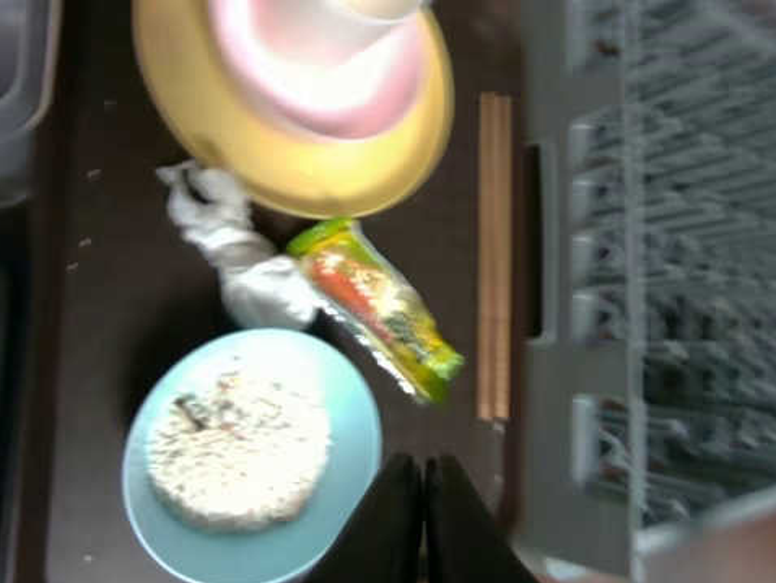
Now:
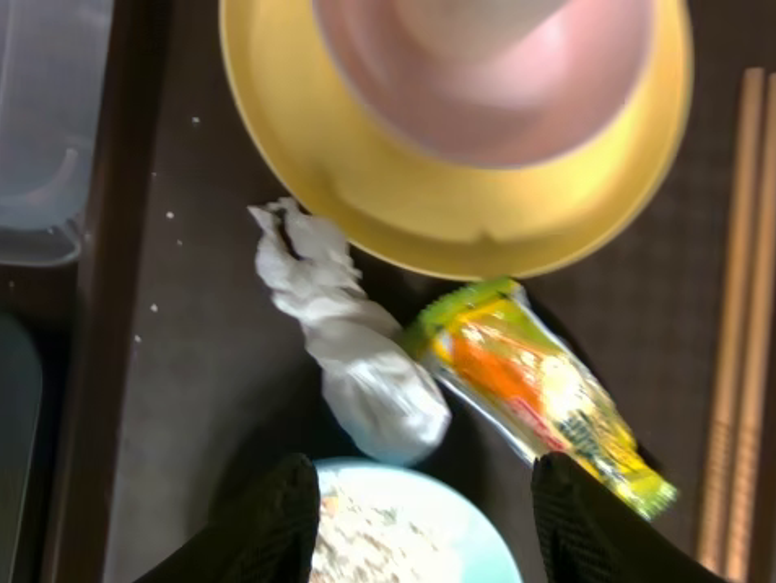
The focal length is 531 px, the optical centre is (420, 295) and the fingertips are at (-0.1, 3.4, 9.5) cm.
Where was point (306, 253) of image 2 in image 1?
[214, 195]
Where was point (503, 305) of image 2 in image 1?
[346, 235]
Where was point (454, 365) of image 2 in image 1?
[314, 279]
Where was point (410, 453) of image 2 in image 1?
[292, 327]
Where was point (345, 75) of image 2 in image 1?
[234, 69]
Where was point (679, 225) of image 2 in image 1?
[450, 190]
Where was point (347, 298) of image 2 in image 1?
[243, 229]
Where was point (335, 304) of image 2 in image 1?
[235, 232]
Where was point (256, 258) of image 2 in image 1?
[167, 204]
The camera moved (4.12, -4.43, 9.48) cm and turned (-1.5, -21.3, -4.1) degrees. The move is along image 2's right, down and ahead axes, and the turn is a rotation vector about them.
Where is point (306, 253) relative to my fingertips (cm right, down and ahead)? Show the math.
Same point in image 1: (214, 195)
Lens distortion: small
Corrected for the turn = (214, 195) rotated by (1.5, 21.3, 4.1) degrees = (428, 181)
Shift in x = 428 − 306 = 122 px
Pixels from centre = 428 − 420 = 8 px
Depth = (focal length × move right − pixels from centre × move ahead) ÷ shift = (531 × 4.12 − 8 × 9.48) ÷ 122 = (2187.72 − 75.84) ÷ 122 = 2111.88 ÷ 122 = 17.3 cm
Right of the camera = (x − centre x) × depth ÷ focal length = (306 − 420) × 17.3 ÷ 531 = -3.7 cm
Down from the camera = (y − centre y) × depth ÷ focal length = (253 − 295) × 17.3 ÷ 531 = -1.4 cm
From the fingertips = (right, down, depth) − fingertips = (-3.7, -1.4, 17.3) − (-0.1, 3.4, 9.5) = (-3.6, -4.8, 7.8) cm
If I closed now, would that point be between the fingertips? no
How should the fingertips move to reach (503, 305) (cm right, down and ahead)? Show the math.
Same point in image 1: (346, 235)
Lens distortion: small
Corrected for the turn = (346, 235) rotated by (1.5, 21.3, 4.1) degrees = (551, 221)
Shift in y = 221 − 305 = -84 px
Pixels from centre = 221 − 295 = -74 px
Depth = (focal length × move down − pixels from centre × move ahead) ÷ shift = (531 × (-4.43) − (-74) × 9.48) ÷ (-84) = (-2352.33 − (-701.52)) ÷ (-84) = -1650.81 ÷ (-84) = 19.7 cm
Right of the camera = (x − centre x) × depth ÷ focal length = (503 − 420) × 19.7 ÷ 531 = 3.1 cm
Down from the camera = (y − centre y) × depth ÷ focal length = (305 − 295) × 19.7 ÷ 531 = 0.4 cm
From the fingertips = (right, down, depth) − fingertips = (3.1, 0.4, 19.7) − (-0.1, 3.4, 9.5) = (3.2, -3.0, 10.2) cm
If I closed now, would that point be between the fingertips? no
